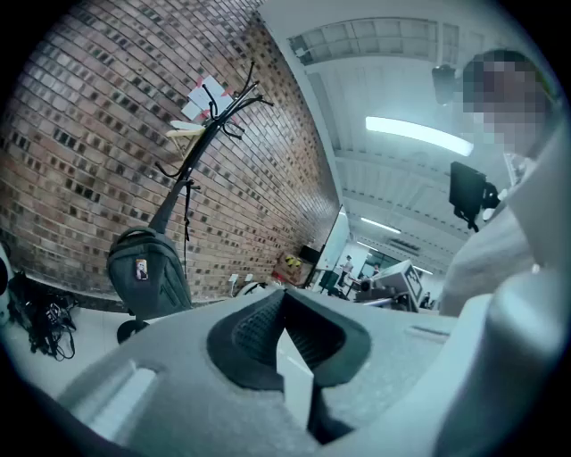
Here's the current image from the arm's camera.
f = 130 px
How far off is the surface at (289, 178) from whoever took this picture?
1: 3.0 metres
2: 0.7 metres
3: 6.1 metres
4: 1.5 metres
4
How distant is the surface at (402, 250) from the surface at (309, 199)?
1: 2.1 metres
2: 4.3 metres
2
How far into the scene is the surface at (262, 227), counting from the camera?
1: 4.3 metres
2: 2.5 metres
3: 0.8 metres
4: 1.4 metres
4
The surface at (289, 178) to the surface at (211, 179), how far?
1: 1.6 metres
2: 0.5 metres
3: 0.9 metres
3
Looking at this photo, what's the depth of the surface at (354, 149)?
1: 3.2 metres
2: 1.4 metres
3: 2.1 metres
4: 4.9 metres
3
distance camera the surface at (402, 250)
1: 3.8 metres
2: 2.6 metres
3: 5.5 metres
1
